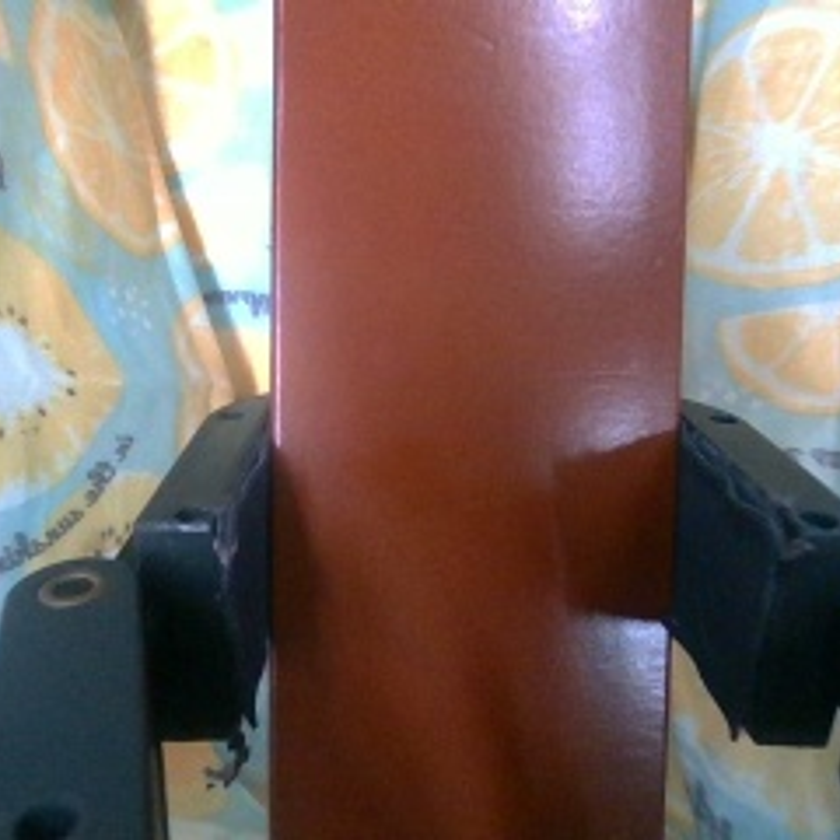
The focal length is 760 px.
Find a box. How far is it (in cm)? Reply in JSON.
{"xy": [474, 316], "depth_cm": 7.7}
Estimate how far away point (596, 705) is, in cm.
7.8
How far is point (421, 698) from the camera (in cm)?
7.8
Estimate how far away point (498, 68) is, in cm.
7.7
